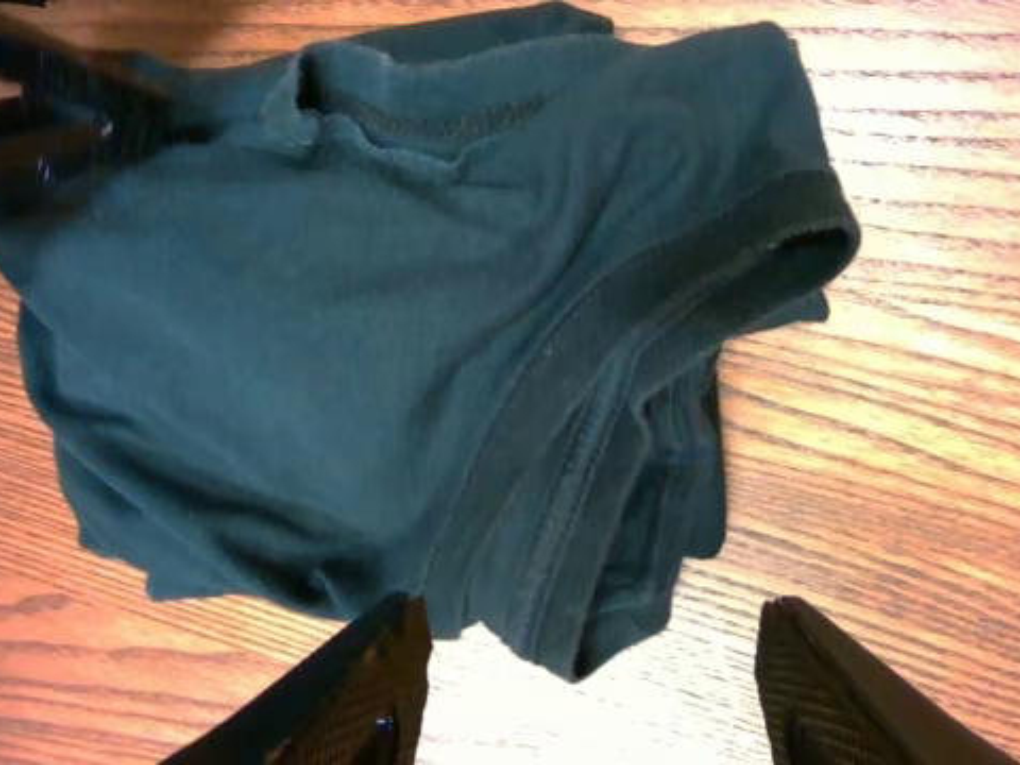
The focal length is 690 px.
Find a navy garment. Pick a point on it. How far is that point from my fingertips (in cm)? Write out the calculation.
Where the fingertips would meet: pixel (589, 632), depth ≈ 9.5 cm
Navy garment: pixel (381, 309), depth ≈ 18.6 cm
Ahead = object depth - fingertip depth = 18.6 - 9.5 = 9.1 cm
Right of the fingertips ≈ -5.6 cm
Down from the fingertips ≈ -5.4 cm
Straight-line distance = sqrt(ahead^2 + right^2 + down^2) = sqrt(9.1^2 + (-5.6)^2 + (-5.4)^2) = 12.0 cm
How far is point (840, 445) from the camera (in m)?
0.195
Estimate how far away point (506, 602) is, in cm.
18.9
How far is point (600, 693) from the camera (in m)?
0.219
